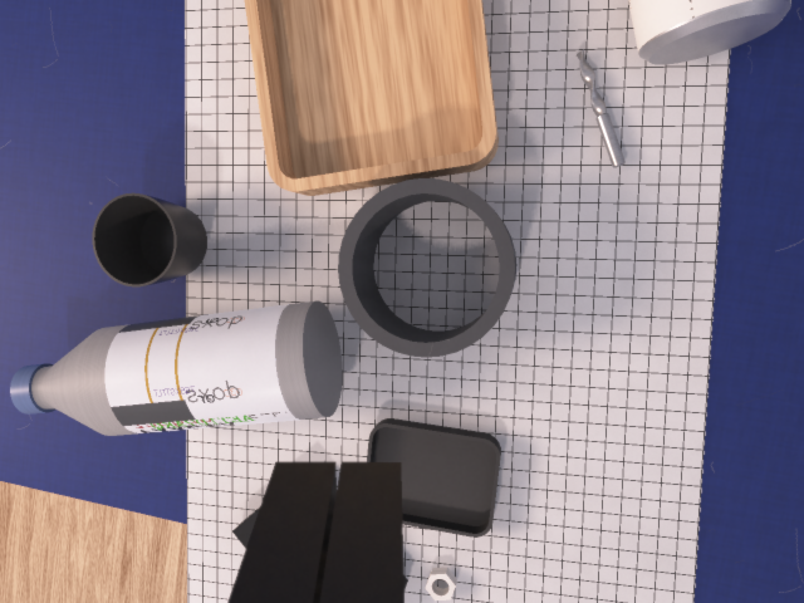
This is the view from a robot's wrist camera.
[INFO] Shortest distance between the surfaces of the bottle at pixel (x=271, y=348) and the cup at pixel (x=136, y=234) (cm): 2.1
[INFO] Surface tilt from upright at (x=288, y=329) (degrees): 51
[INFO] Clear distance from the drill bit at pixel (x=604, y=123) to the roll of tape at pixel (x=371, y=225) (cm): 6.5
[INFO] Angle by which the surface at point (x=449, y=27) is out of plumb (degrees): 90
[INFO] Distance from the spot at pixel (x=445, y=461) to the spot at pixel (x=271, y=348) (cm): 12.6
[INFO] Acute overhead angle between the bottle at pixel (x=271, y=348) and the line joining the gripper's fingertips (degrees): 8
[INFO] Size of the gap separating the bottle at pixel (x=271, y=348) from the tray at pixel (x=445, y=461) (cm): 2.5
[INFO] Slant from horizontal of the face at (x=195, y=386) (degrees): 5
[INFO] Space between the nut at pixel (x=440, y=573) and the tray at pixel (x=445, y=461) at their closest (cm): 2.7
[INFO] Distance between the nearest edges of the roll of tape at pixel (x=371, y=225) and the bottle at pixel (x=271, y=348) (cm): 2.0
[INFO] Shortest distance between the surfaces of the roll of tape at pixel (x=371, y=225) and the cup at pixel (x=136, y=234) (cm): 9.6
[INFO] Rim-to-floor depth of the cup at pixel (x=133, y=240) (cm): 3.9
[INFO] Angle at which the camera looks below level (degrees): 78
